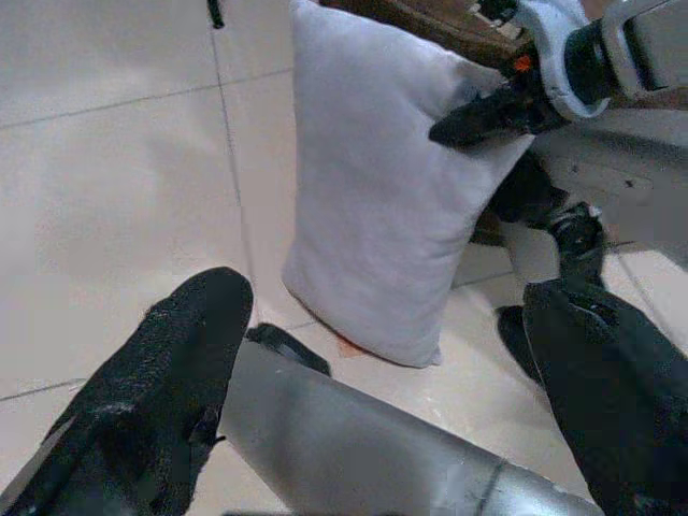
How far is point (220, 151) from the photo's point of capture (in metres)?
0.847

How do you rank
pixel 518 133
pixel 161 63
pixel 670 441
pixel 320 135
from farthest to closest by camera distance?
1. pixel 161 63
2. pixel 320 135
3. pixel 518 133
4. pixel 670 441

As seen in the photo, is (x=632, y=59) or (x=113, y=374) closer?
(x=113, y=374)

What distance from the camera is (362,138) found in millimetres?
441

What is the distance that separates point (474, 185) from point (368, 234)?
5.89 inches

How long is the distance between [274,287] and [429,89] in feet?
1.488

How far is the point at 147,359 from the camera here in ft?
0.210

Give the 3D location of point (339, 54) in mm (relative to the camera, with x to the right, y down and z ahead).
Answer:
(-8, -193, 416)

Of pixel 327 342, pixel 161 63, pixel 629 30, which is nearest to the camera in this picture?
pixel 629 30

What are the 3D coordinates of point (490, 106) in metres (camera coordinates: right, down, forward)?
(0.105, -0.110, 0.321)

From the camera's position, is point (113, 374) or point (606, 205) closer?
point (113, 374)

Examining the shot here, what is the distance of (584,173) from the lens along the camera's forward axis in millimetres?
363

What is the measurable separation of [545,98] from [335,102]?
219mm

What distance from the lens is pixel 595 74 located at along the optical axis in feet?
0.856

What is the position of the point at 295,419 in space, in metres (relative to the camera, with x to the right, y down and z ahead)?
(-0.027, 0.083, 0.223)

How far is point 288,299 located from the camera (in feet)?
2.381

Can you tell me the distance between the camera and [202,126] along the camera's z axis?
0.871m

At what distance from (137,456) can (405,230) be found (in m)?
0.426

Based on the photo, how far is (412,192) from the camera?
0.439 metres

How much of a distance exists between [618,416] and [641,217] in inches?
12.43

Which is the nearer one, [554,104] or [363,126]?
[554,104]

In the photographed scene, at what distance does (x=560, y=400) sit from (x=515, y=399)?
61.7 centimetres

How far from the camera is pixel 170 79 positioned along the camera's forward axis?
0.933 m
